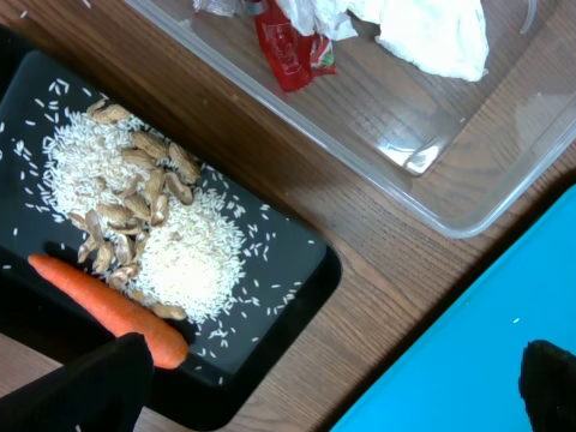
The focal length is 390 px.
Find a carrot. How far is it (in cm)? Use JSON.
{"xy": [109, 310], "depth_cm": 29.1}
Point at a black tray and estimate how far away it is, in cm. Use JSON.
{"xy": [300, 276], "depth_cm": 31.0}
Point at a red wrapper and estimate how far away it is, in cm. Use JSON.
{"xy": [288, 54], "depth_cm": 23.4}
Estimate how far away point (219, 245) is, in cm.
29.7
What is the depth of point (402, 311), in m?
0.326
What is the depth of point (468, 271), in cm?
31.9
